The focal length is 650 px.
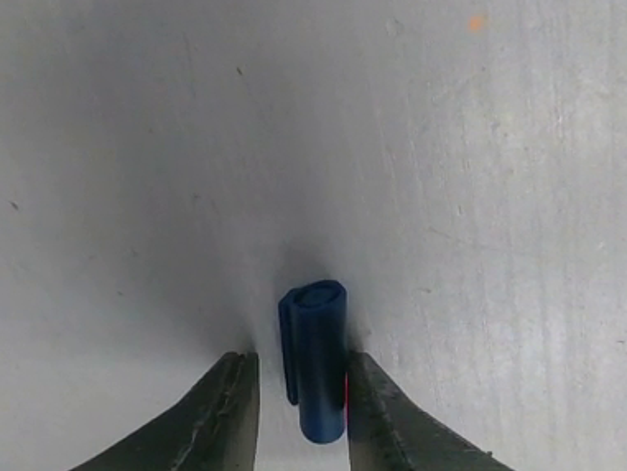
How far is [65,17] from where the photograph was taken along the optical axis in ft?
0.37

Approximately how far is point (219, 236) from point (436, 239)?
0.146 feet

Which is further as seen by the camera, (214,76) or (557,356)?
(557,356)

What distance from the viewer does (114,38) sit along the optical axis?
115 mm

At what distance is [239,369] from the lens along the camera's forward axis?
0.13 metres

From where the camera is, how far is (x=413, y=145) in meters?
0.12

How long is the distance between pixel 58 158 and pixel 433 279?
0.262ft

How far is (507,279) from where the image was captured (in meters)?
0.14

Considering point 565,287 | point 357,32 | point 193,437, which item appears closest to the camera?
point 193,437

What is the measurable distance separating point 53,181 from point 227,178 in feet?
0.12

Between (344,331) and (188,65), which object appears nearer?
(188,65)

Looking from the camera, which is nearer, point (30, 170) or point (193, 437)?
point (193, 437)

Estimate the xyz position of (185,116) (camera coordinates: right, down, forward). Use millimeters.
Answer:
(-24, -22, 121)

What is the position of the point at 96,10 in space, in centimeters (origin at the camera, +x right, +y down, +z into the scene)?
(-3.7, -3.8, 11.2)

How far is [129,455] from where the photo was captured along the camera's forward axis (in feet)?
0.27

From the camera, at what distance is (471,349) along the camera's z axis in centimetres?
14.6

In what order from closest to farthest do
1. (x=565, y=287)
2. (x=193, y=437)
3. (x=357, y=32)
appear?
1. (x=193, y=437)
2. (x=357, y=32)
3. (x=565, y=287)

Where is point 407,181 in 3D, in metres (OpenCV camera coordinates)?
(0.018, -0.010, 0.126)

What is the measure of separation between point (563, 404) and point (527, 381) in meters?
0.01

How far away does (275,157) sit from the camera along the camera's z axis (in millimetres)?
125

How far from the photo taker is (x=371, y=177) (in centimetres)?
12.6

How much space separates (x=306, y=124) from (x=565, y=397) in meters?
0.09
